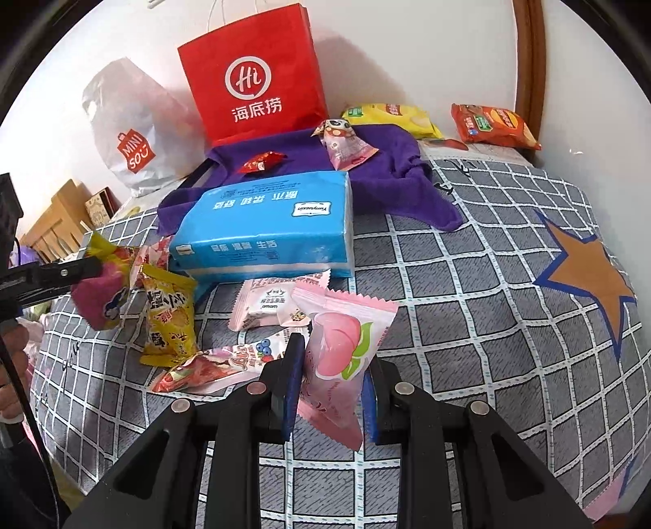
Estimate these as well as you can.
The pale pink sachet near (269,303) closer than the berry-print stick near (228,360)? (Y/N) N
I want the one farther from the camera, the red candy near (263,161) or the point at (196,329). the red candy near (263,161)
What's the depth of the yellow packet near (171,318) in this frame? about 16.4 centimetres
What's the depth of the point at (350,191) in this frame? about 21.1 centimetres
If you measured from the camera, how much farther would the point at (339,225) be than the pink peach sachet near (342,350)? about 7.9 centimetres
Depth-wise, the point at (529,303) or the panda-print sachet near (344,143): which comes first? the point at (529,303)
